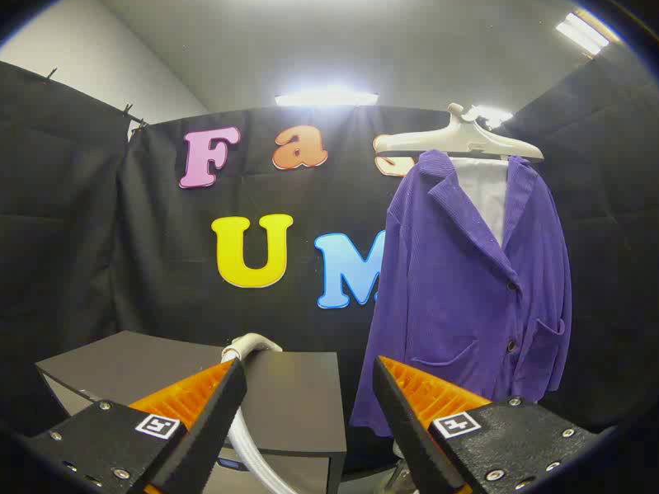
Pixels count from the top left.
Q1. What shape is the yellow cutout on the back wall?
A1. It is shaped like a thick, rounded letter U.

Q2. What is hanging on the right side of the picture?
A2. A purple jacket on a hanger

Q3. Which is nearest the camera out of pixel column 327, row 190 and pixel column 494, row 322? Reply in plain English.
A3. Pixel column 494, row 322, by the look of it.

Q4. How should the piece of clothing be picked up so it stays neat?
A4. Lift it by the hanger's hook and keep it upright so the fabric doesn't slip off or crease.

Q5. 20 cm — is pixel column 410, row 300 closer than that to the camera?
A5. no

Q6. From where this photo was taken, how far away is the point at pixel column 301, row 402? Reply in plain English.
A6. Depth: 31.7 cm.

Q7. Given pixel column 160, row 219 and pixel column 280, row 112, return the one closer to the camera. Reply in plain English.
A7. The closer one is pixel column 160, row 219.

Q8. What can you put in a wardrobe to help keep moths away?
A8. Cedar blocks or lavender sachets

